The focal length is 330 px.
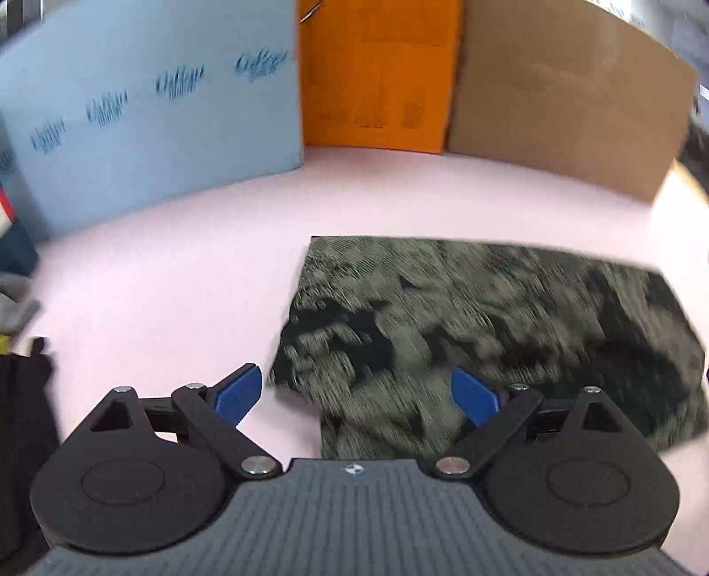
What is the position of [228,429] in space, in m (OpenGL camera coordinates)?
(-0.033, -0.035, -0.074)

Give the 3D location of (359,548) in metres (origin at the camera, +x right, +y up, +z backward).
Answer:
(0.000, -0.038, -0.038)

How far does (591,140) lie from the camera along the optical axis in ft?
1.12

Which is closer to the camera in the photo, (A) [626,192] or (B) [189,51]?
(B) [189,51]

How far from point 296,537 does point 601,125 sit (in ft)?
1.72

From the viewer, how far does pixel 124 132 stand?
0.23 metres

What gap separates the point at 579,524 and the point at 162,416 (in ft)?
0.35

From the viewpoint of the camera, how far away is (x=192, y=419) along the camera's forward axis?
0.248 ft

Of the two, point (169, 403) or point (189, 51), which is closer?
point (169, 403)

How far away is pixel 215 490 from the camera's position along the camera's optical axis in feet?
0.16

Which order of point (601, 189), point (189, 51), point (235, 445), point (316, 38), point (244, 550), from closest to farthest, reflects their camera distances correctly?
1. point (244, 550)
2. point (235, 445)
3. point (189, 51)
4. point (316, 38)
5. point (601, 189)

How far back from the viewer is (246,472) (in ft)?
0.18

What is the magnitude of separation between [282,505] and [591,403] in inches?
3.49

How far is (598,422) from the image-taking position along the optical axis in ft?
0.24

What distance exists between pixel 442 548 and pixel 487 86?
44.4 cm

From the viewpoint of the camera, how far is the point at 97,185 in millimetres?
261

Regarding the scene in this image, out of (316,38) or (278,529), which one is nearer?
(278,529)

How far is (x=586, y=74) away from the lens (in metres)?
0.27

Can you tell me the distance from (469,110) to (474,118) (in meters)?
0.01

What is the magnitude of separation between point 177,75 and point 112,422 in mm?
293

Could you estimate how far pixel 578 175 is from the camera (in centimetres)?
39.0

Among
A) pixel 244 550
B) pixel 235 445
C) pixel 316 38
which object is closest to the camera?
pixel 244 550

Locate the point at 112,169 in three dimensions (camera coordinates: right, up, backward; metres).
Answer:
(-0.259, 0.131, -0.256)
